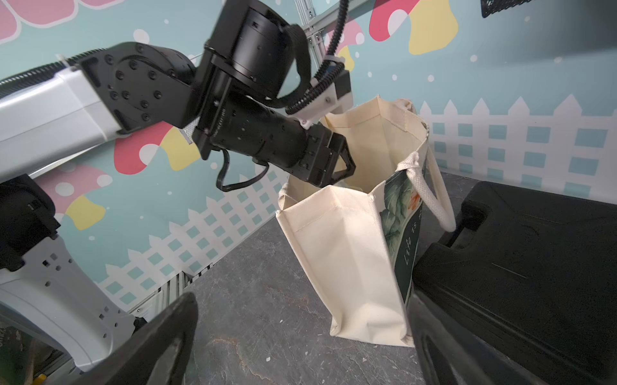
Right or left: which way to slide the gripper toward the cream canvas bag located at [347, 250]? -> Right
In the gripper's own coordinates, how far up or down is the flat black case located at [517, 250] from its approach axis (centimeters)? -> 11.2 cm down
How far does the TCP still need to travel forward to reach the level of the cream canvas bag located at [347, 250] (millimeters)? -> 148 mm
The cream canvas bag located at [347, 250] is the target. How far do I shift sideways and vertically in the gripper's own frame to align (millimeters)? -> 53 mm right, 102 mm down
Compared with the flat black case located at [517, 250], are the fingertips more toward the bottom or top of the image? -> Bottom
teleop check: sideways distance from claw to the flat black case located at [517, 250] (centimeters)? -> 28.4 cm right
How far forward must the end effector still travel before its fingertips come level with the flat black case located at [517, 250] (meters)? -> 0.161 m
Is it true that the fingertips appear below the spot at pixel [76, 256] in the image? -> Yes
